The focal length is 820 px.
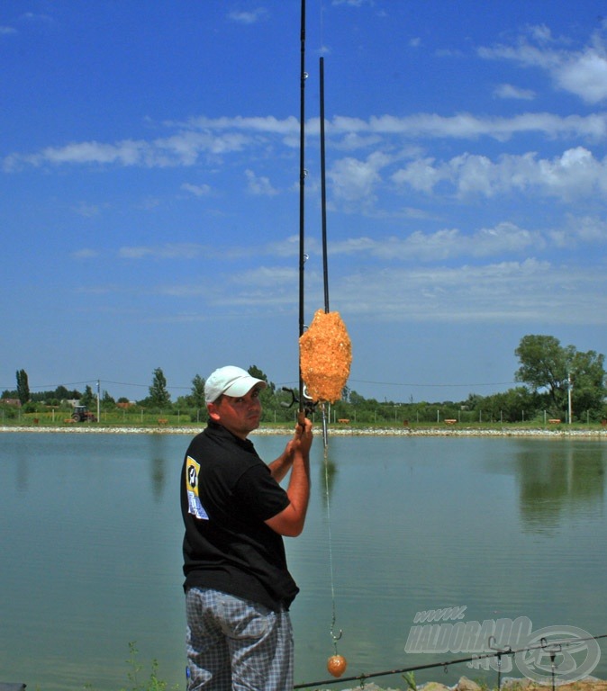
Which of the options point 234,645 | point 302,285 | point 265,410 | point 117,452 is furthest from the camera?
point 265,410

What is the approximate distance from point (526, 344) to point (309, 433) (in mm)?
73864

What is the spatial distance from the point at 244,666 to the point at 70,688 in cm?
483

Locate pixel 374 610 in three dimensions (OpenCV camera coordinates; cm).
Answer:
(80, 301, 931)

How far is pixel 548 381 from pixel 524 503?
5693cm

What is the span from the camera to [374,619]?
8.95 metres

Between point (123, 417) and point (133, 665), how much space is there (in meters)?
69.4

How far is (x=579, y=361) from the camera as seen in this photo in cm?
7362

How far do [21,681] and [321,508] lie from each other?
11.2 meters

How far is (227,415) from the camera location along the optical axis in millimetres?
3064

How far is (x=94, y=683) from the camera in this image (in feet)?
23.1

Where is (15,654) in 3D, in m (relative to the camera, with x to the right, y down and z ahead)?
(-2.77, 2.98, 7.92)

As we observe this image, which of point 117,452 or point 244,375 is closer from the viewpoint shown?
point 244,375

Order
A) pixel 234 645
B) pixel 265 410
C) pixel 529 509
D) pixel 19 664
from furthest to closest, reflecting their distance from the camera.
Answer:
1. pixel 265 410
2. pixel 529 509
3. pixel 19 664
4. pixel 234 645

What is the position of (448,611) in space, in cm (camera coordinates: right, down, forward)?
(164, 303, 935)

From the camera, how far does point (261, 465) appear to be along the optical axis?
9.39ft

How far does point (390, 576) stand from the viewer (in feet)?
36.3

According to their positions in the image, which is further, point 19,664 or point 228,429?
point 19,664

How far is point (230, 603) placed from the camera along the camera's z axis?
112 inches

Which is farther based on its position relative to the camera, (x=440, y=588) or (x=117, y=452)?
(x=117, y=452)

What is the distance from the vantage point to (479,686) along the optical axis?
19.7 ft

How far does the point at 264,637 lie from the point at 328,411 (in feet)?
3.57

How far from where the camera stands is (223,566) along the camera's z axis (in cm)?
287
